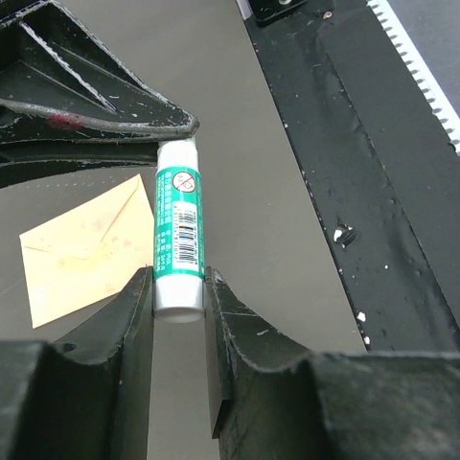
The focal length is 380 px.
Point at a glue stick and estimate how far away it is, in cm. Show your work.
Position in the image: (177, 234)
Opposite edges: (154, 230), (202, 230)
Size in pixels = 202 - 154 = 48 px
True size ≈ 1.8 cm
Distance = focal length · true size / size in pixels = 380 · 1.8 / 48 = 14.2 cm
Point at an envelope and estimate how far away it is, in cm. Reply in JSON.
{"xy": [81, 256], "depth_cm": 39.2}
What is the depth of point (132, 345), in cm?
7.9
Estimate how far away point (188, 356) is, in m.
0.32
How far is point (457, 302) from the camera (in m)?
0.26
